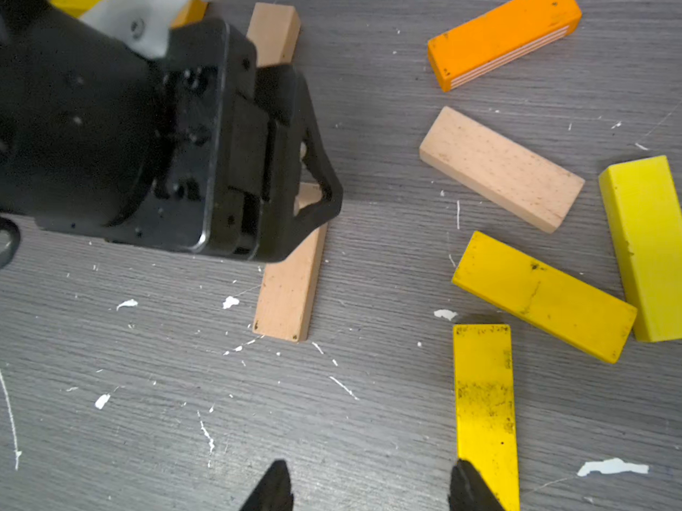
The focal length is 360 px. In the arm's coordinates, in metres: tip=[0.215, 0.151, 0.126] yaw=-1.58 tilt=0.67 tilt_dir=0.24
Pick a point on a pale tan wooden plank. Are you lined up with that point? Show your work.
Pale tan wooden plank: at (289, 278)
Going straight down, the gripper lands at: (420, 404)
Offset right in the image ≈ -0.076 m
Offset up in the image ≈ 0.066 m
Image right, in the arm's axes = (cos(yaw), sin(yaw)) = (cos(-1.58), sin(-1.58)) = (-0.009, -1.000)
Image up, in the arm's axes = (-sin(yaw), cos(yaw)) = (1.000, -0.009)
Move = offset right · image right + offset up · image up = -0.076 · (-0.009, -1.000) + 0.066 · (1.000, -0.009) = (0.067, 0.075) m
New position = tip + move = (0.215, 0.151) + (0.067, 0.075) = (0.282, 0.226) m
Distance to move = √(0.067² + 0.075²) = 0.101 m
Lined up (within 0.02 m)? 0.101 ≥ 0.02, so no
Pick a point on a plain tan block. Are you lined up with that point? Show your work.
Plain tan block: at (470, 152)
Going straight down, the gripper lands at: (420, 404)
Offset right in the image ≈ 0.031 m
Offset up in the image ≈ 0.134 m
Image right, in the arm's axes = (cos(yaw), sin(yaw)) = (cos(-1.58), sin(-1.58)) = (-0.009, -1.000)
Image up, in the arm's axes = (-sin(yaw), cos(yaw)) = (1.000, -0.009)
Move = offset right · image right + offset up · image up = 0.031 · (-0.009, -1.000) + 0.134 · (1.000, -0.009) = (0.134, -0.032) m
New position = tip + move = (0.215, 0.151) + (0.134, -0.032) = (0.349, 0.119) m
Distance to move = √(0.134² + (-0.032)²) = 0.138 m
Lined up (within 0.02 m)? 0.138 ≥ 0.02, so no
